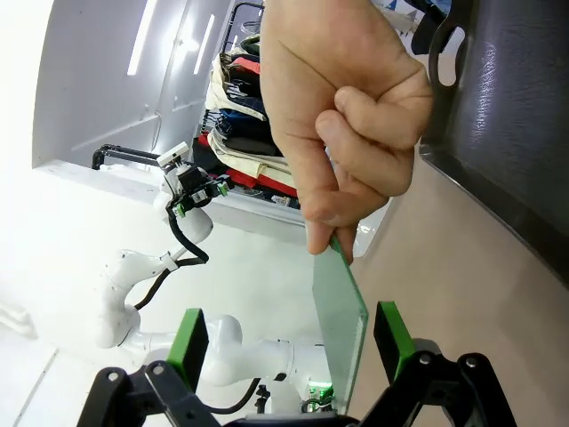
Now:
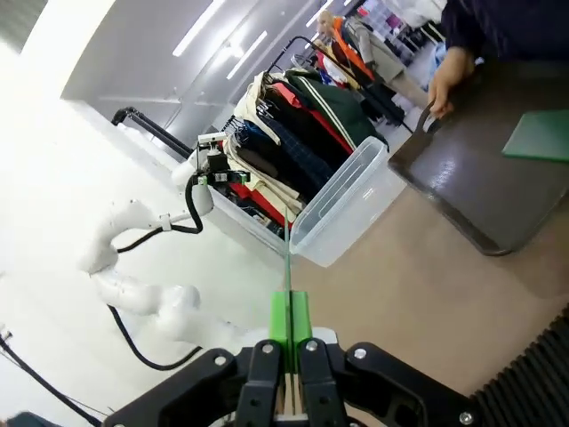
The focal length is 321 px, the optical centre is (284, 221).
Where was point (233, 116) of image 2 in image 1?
[207, 111]
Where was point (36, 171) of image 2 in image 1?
[42, 245]
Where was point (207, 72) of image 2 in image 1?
[171, 77]
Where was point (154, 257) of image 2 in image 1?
[187, 281]
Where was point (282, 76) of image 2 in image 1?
[239, 50]
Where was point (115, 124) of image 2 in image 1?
[96, 168]
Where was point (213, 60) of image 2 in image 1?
[172, 62]
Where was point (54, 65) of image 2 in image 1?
[14, 140]
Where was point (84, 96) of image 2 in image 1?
[55, 155]
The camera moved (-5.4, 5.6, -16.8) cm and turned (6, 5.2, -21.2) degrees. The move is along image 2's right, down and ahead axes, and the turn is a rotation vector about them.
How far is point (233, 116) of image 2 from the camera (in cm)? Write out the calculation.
In image 1: (207, 111)
Lens distortion: too large to triangulate
Depth ≈ 199.6 cm
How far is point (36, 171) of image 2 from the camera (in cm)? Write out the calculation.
In image 1: (42, 245)
Lens distortion: too large to triangulate
Depth ≈ 190.7 cm
